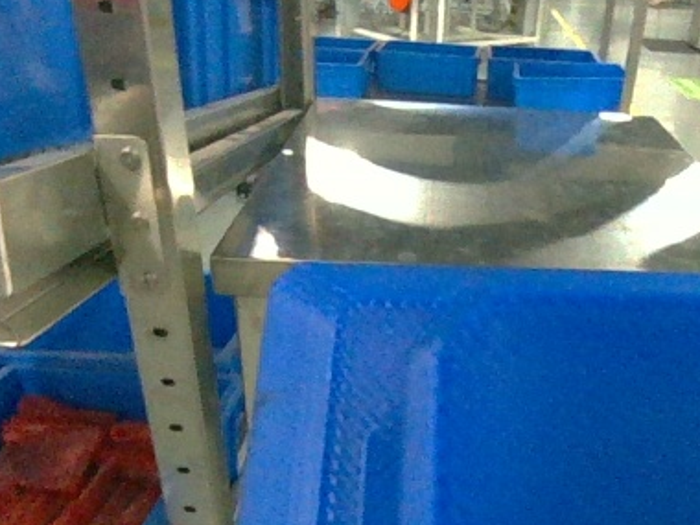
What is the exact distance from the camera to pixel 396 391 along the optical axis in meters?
0.069

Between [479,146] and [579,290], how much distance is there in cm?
97.0

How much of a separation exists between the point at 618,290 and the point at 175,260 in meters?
0.555

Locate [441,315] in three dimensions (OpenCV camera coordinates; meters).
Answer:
(0.009, 0.005, 0.072)

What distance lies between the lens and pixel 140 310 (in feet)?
2.018

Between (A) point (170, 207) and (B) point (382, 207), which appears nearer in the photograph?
(A) point (170, 207)

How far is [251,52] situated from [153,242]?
0.637 metres

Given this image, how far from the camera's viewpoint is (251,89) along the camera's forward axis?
3.822 feet

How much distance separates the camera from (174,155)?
58.3 centimetres

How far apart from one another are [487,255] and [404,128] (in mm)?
447

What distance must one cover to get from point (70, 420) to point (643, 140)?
2.979 feet

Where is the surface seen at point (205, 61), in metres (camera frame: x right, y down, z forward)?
(-0.171, -0.240, 0.962)

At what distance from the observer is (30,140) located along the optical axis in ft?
2.188

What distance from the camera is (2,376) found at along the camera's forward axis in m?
1.104

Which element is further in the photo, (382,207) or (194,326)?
(382,207)

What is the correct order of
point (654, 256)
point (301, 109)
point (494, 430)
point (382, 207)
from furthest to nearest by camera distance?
1. point (301, 109)
2. point (382, 207)
3. point (654, 256)
4. point (494, 430)

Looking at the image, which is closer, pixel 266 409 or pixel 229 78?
pixel 266 409

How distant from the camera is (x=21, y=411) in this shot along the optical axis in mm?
1101

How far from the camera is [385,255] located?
0.682 meters

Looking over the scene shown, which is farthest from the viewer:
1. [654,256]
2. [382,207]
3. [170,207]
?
[382,207]

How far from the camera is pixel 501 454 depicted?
6.4 centimetres

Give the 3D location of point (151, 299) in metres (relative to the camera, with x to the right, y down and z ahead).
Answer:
(-0.156, 0.031, 0.616)

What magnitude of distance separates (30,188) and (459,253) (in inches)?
14.09
